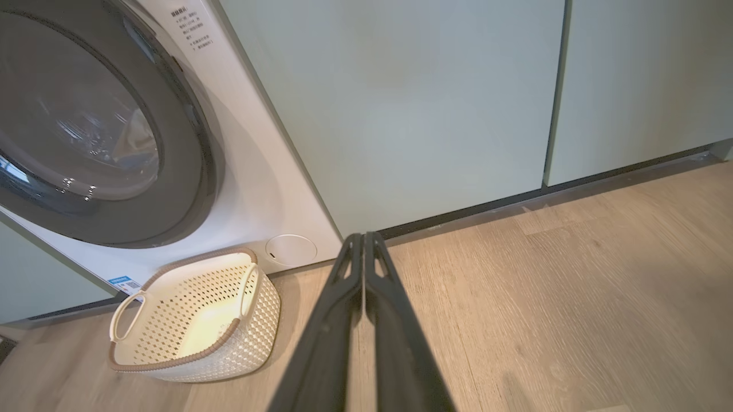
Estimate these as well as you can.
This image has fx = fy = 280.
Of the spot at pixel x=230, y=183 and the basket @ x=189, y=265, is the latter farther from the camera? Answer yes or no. yes
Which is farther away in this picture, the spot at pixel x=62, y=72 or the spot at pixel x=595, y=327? spot at pixel x=595, y=327
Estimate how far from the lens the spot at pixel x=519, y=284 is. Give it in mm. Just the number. 502
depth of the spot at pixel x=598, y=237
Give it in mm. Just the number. 524
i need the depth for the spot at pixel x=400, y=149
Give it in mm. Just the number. 456
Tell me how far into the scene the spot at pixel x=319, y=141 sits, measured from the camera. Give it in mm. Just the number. 436
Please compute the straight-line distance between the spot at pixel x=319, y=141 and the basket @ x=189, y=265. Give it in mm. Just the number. 417
